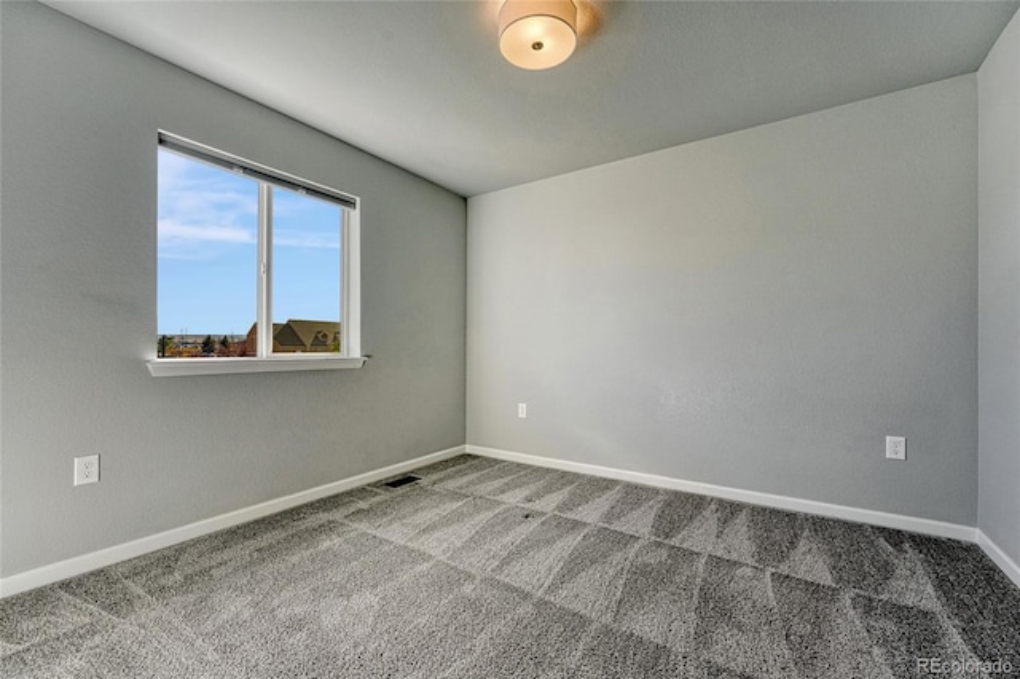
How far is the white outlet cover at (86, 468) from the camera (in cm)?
185.8
